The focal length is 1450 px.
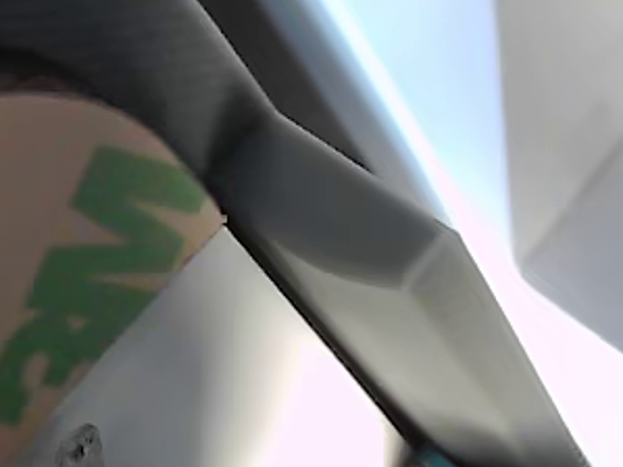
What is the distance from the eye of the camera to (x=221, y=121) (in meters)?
0.118

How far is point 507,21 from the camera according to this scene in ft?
0.964

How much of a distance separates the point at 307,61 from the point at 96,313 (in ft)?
0.544

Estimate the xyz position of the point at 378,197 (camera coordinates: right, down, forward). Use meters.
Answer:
(0.005, -0.003, 0.113)

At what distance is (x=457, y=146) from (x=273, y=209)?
19.0 centimetres

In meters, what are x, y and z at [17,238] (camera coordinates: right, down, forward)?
(-0.021, 0.000, 0.100)

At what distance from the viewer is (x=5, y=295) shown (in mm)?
102

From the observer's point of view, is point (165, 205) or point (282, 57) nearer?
point (165, 205)

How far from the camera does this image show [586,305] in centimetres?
32.6

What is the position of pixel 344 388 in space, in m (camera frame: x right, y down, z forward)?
(0.003, 0.015, 0.137)

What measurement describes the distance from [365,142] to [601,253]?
0.074 metres

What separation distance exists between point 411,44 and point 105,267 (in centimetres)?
18.0

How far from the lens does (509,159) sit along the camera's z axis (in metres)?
0.315

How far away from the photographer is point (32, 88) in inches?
3.78

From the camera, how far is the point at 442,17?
28.1cm

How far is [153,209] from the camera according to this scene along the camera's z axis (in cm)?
10.8

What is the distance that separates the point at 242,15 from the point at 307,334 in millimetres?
137

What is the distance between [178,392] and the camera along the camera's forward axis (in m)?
0.121

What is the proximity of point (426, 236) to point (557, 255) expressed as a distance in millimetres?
230

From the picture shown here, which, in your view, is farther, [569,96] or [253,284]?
[569,96]
